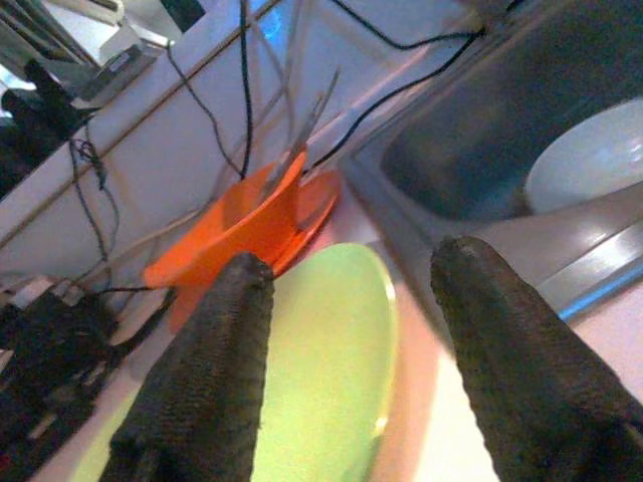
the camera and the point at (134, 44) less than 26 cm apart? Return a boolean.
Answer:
false
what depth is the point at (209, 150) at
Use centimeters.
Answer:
about 56.4 cm
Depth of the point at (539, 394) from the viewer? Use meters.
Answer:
about 0.059 m
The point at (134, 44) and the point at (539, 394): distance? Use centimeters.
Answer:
about 54.6 cm
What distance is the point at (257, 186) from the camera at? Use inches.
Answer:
about 18.2 in
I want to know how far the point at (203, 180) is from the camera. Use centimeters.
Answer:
about 57.9 cm
